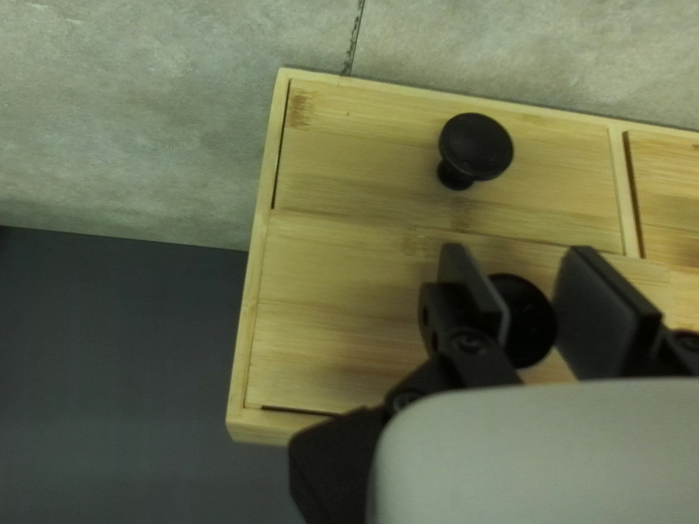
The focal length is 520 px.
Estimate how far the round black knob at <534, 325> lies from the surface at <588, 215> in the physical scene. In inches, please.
3.7 inches or so.
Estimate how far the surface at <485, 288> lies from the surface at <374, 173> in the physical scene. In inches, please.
4.2 inches or so.
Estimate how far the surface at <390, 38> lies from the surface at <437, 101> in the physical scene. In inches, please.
1.4 inches or so.
